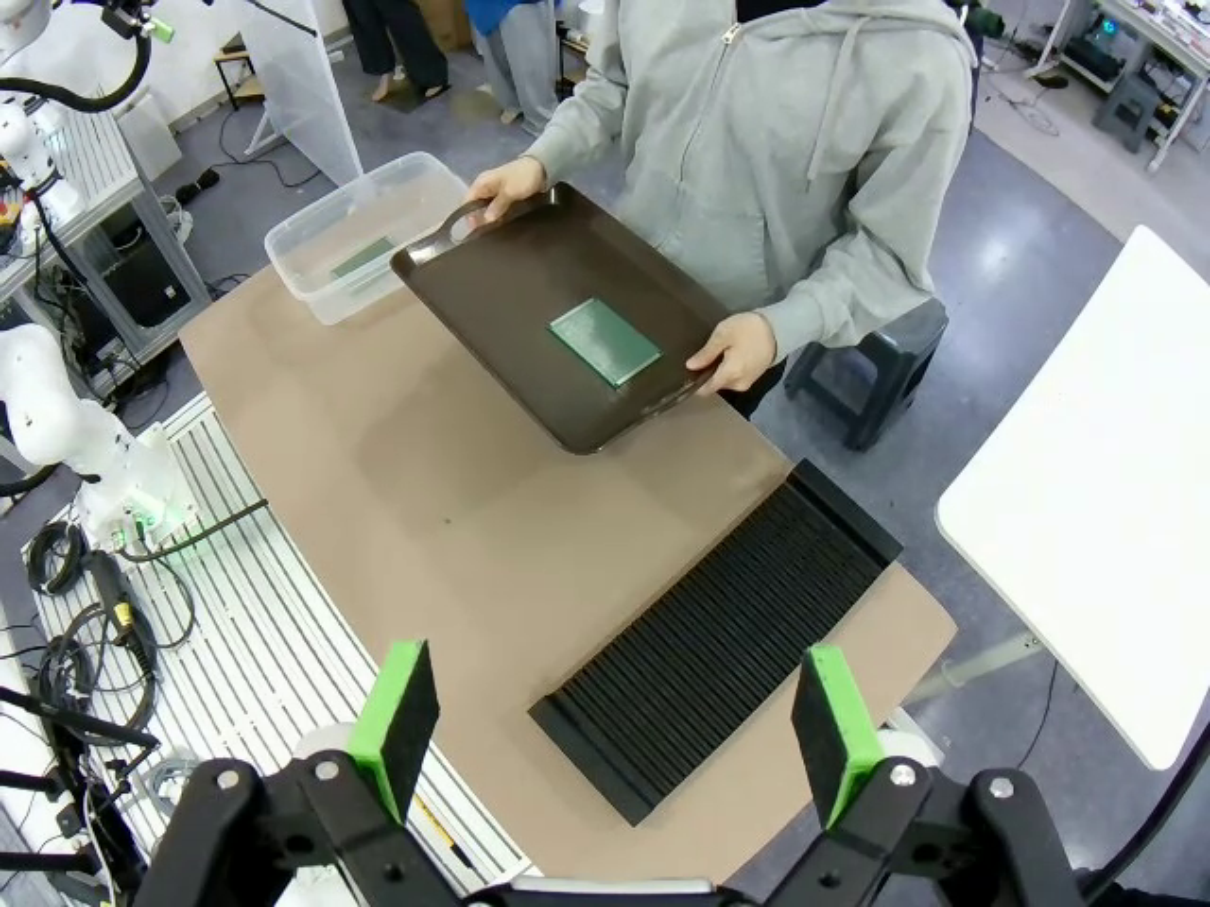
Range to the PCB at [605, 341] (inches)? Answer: 31.0
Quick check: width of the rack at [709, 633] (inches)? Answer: 7.0
